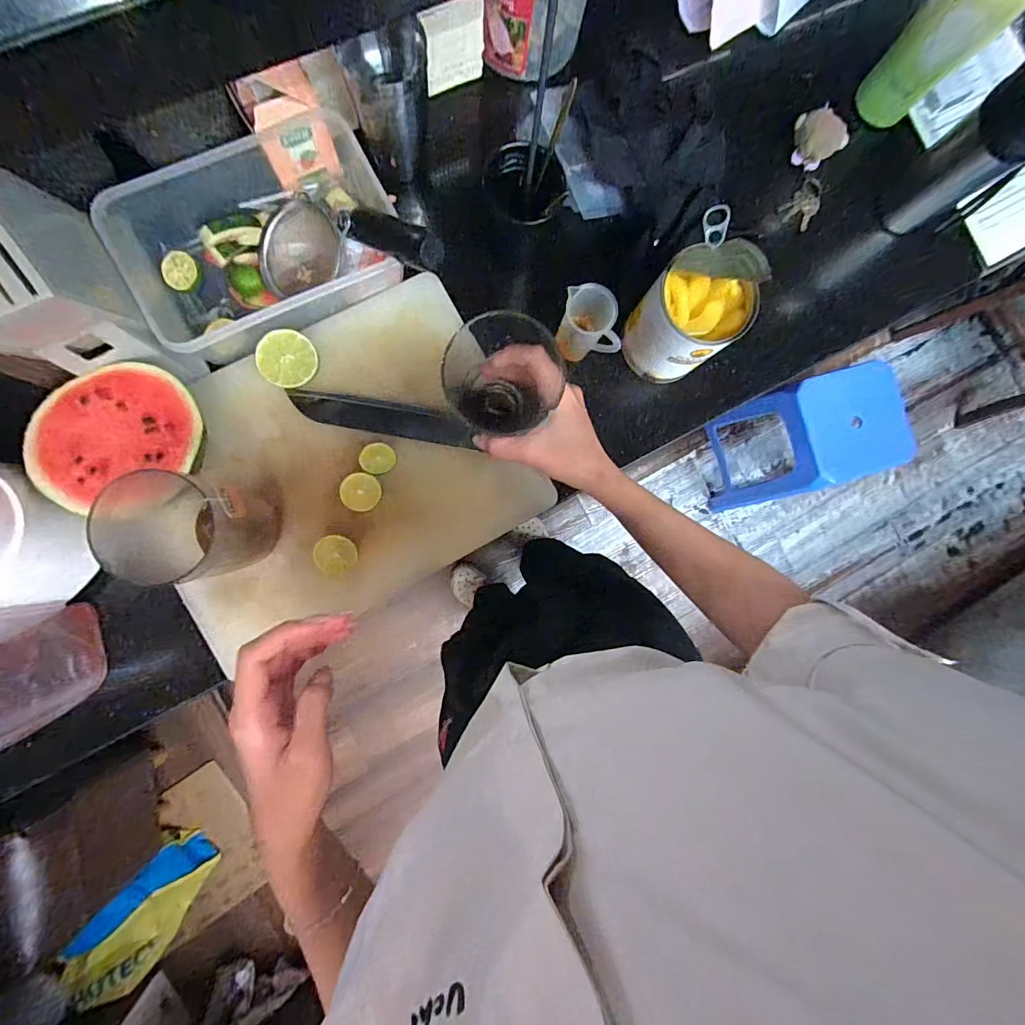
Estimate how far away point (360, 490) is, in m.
0.477
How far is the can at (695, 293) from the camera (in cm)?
46.9
